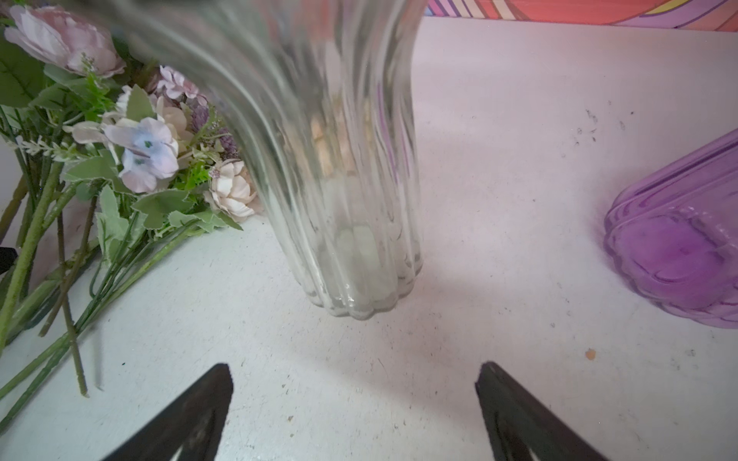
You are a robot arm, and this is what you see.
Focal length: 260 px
<question>How far should I advance the hand so its fingertips are level with the pink bloom located at x=175, y=85? Roughly is fine. Tell me briefly.</question>
<answer>18 centimeters from the fingertips.</answer>
<question>teleop check: sideways distance from claw to the pink bloom located at x=175, y=85? Roughly is fine. Tell me briefly.</question>
<answer>Should be 14 centimeters left.</answer>
<question>For alignment with the pink bloom located at x=175, y=85, how much vertical motion in the tool frame does the gripper need? Roughly is fine. Tell me briefly.</question>
<answer>Roughly 9 centimeters up.</answer>
